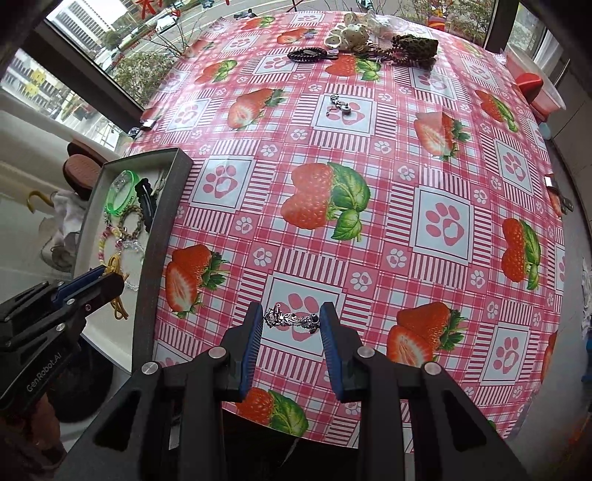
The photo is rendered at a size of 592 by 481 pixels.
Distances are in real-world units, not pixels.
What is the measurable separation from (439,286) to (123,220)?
421 mm

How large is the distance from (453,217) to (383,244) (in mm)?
88

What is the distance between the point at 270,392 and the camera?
202 mm

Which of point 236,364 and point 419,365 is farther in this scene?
point 419,365

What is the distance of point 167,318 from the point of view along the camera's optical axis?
24.2cm

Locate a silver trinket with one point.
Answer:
[292,319]

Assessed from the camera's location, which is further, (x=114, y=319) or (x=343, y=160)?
(x=114, y=319)

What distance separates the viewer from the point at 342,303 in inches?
8.07

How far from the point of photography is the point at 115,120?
537mm

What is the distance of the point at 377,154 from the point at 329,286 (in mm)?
155

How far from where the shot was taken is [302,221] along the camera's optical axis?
0.227m

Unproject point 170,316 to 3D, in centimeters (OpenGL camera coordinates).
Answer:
(-14.6, -7.7, -24.2)

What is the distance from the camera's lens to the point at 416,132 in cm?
21.9

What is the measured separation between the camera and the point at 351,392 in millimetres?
65

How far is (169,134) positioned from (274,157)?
0.691 feet

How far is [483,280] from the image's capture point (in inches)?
6.82

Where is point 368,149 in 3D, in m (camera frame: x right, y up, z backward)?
(0.089, 0.116, -0.227)

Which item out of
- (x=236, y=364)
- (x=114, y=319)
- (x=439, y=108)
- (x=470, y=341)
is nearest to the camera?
(x=236, y=364)

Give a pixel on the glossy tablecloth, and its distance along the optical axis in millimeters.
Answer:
(407, 148), 218 millimeters
